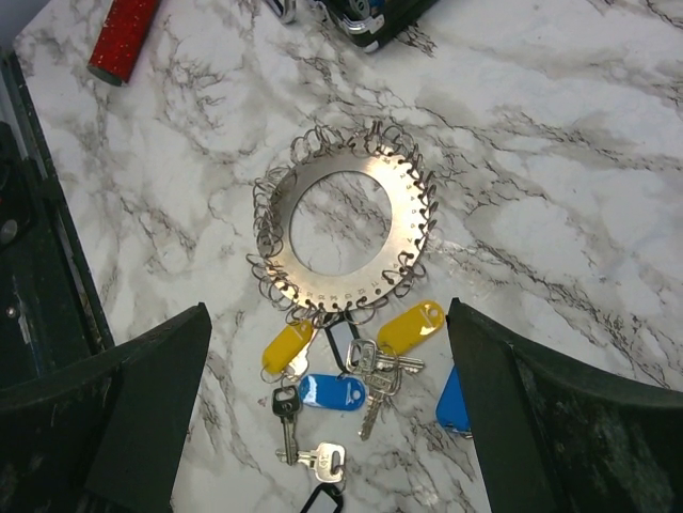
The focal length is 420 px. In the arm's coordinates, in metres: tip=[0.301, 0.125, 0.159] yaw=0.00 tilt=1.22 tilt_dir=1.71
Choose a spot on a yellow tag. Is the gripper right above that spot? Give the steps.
Yellow tag: pixel (413, 326)
Going straight down, the gripper lands at: (413, 353)
Offset right in the image: about 0.002 m
Offset up in the image: about 0.017 m
Image right, in the arm's axes = (cos(yaw), sin(yaw)) = (cos(0.00), sin(0.00)) = (1.000, 0.000)
Image up, in the arm's axes = (-sin(yaw), cos(yaw)) = (0.000, 1.000)
Move = offset right * image right + offset up * image up = 0.002 * (1.000, 0.000) + 0.017 * (0.000, 1.000) = (0.002, 0.017) m
Target = tip + move = (0.301, 0.125) + (0.002, 0.017) = (0.303, 0.142) m
Length of the move = sqrt(0.002^2 + 0.017^2) = 0.017 m
Lined up (within 0.02 m)? 0.017 < 0.02, so yes
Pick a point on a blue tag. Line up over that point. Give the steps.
Blue tag: pixel (321, 390)
Going straight down, the gripper lands at: (413, 353)
Offset right in the image: about -0.065 m
Offset up in the image: about -0.023 m
Image right, in the arm's axes = (cos(yaw), sin(yaw)) = (cos(0.00), sin(0.00)) = (1.000, 0.000)
Image up, in the arm's axes = (-sin(yaw), cos(yaw)) = (0.000, 1.000)
Move = offset right * image right + offset up * image up = -0.065 * (1.000, 0.000) + (-0.023) * (0.000, 1.000) = (-0.065, -0.023) m
Target = tip + move = (0.301, 0.125) + (-0.065, -0.023) = (0.236, 0.102) m
Length of the move = sqrt((-0.065)^2 + (-0.023)^2) = 0.069 m
Lined up to begin with (within 0.02 m)? 0.069 >= 0.02, so no
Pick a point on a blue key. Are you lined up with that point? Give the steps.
Blue key: pixel (451, 412)
Going straight down, the gripper lands at: (413, 353)
Offset right in the image: about 0.023 m
Offset up in the image: about -0.037 m
Image right, in the arm's axes = (cos(yaw), sin(yaw)) = (cos(0.00), sin(0.00)) = (1.000, 0.000)
Image up, in the arm's axes = (-sin(yaw), cos(yaw)) = (0.000, 1.000)
Move = offset right * image right + offset up * image up = 0.023 * (1.000, 0.000) + (-0.037) * (0.000, 1.000) = (0.023, -0.037) m
Target = tip + move = (0.301, 0.125) + (0.023, -0.037) = (0.324, 0.088) m
Length of the move = sqrt(0.023^2 + (-0.037)^2) = 0.044 m
Lined up (within 0.02 m)? 0.044 >= 0.02, so no
